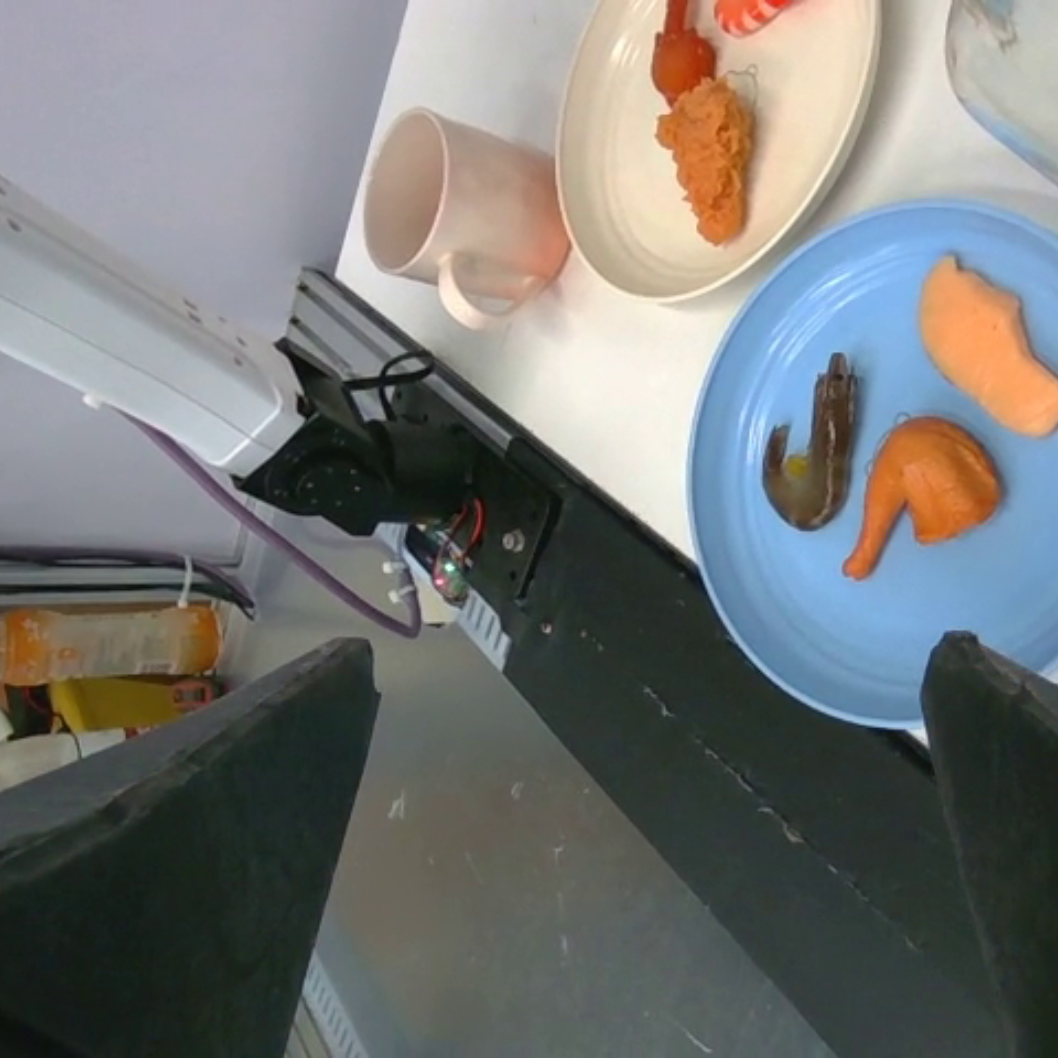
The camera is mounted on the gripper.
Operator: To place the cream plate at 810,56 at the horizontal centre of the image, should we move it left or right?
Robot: Left.
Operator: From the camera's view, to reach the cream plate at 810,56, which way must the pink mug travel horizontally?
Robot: Right.
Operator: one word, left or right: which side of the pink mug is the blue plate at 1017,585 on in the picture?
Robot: Right.
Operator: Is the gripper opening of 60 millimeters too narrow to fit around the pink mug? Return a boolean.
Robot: True
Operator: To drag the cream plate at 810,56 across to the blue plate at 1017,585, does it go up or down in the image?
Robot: Down.
